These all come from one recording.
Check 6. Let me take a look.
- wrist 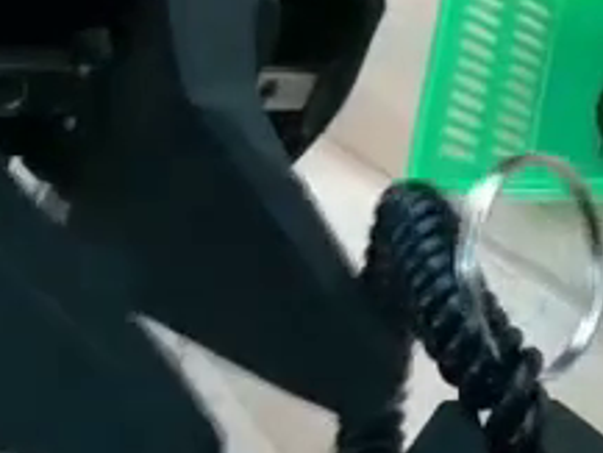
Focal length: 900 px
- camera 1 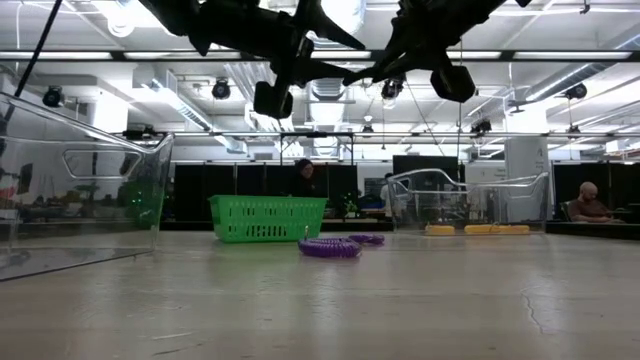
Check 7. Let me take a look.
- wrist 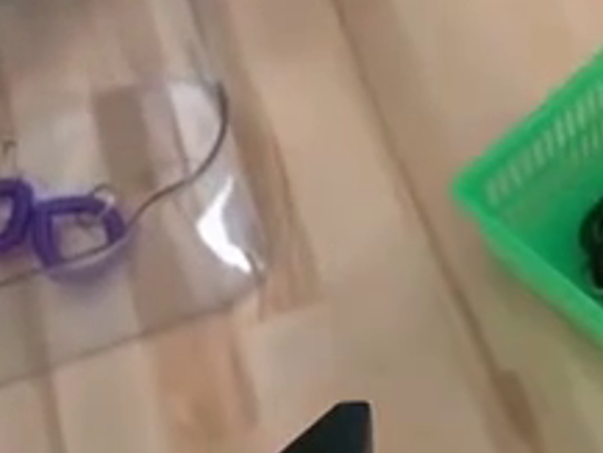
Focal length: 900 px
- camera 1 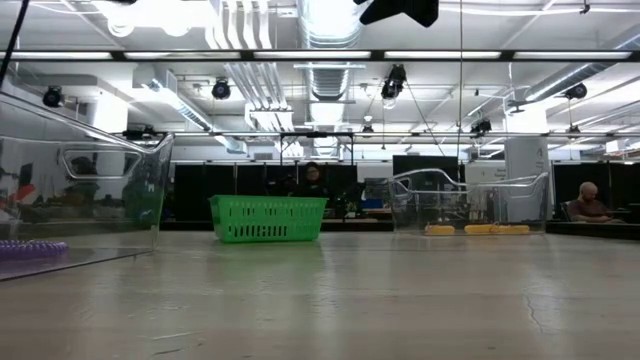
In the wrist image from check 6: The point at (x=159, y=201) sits 14.8 centimetres from the camera.
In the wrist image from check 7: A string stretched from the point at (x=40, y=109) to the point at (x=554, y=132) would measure 28.4 centimetres.
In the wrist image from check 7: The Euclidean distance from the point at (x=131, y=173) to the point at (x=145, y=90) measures 5.4 centimetres.
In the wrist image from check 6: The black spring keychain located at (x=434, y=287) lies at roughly 10.8 centimetres from the camera.
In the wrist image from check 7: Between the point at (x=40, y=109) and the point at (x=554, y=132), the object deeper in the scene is the point at (x=40, y=109).
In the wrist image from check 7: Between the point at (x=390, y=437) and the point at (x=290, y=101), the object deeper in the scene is the point at (x=290, y=101).
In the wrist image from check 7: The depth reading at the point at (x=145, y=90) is 51.3 centimetres.
